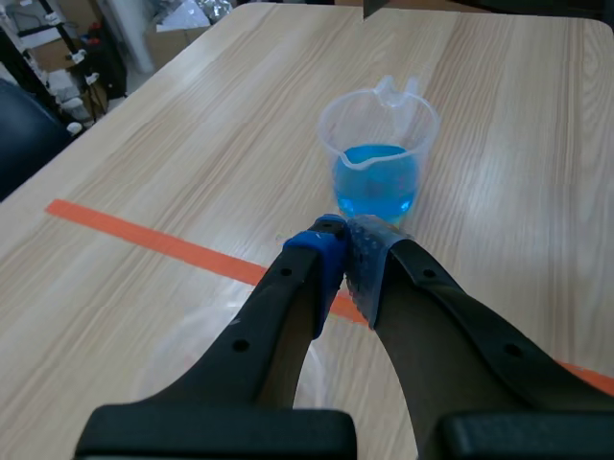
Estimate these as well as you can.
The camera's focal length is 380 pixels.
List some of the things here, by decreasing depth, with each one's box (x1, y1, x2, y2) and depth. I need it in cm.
cardboard box: [21, 29, 74, 72]; 184.4 cm
cardboard box: [145, 24, 211, 70]; 175.6 cm
cardboard box: [81, 82, 108, 120]; 164.8 cm
dark blue chair: [0, 79, 72, 201]; 53.6 cm
clear plastic measuring cup: [318, 76, 439, 224]; 35.2 cm
orange tape strip: [47, 199, 614, 396]; 35.1 cm

